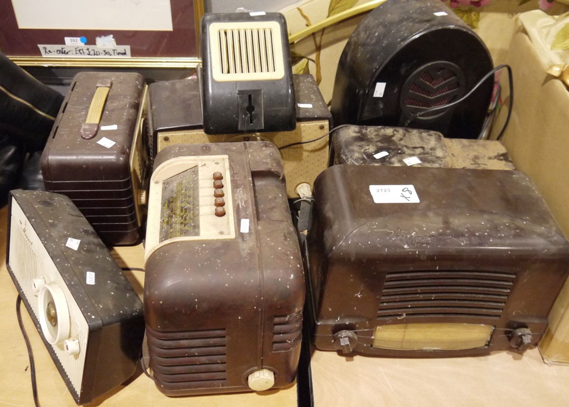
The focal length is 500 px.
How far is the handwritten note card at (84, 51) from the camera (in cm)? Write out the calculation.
Edges: (39, 51), (130, 51)
Physical size ≈ 28.8 cm
Size in pixels = 130 - 39 = 91 px
Depth = focal length · physical size / size in pixels = 500 · 28.8 / 91 = 158.2 cm
